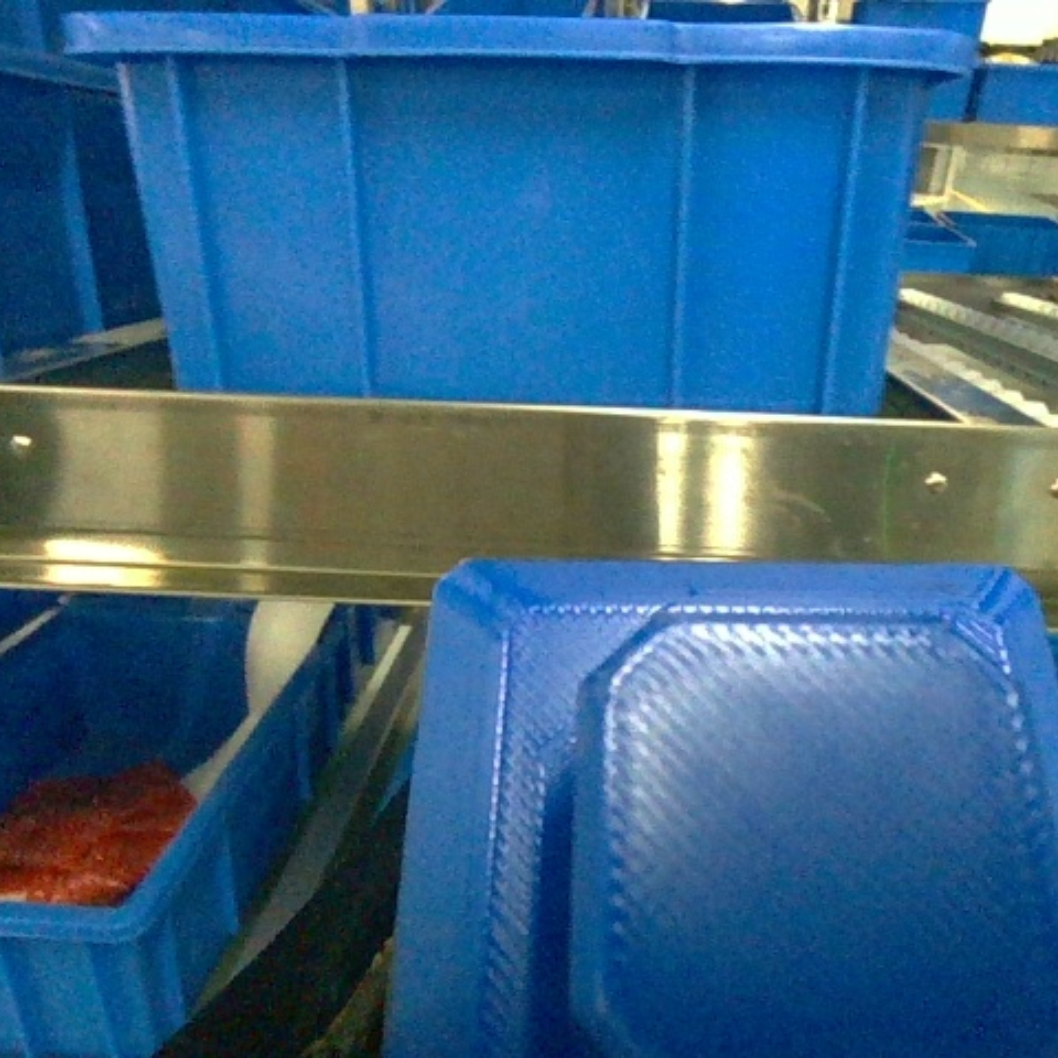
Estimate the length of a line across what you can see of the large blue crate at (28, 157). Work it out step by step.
Actual size: about 13.9 cm
Opposite edges: (28, 54), (28, 347)
Size in the image = 347 - 54 = 293 px
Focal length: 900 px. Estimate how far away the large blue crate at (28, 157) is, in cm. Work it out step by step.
Depth = focal length * actual size / size in the image = 900 * 13.9 / 293 = 42.7 cm
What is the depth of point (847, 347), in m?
0.380
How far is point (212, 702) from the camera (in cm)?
105.4
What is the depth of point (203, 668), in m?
1.046
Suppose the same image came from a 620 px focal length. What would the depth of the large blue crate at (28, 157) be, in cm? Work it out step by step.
Depth = focal length * actual size / size in the image = 620 * 13.9 / 293 = 29.4 cm
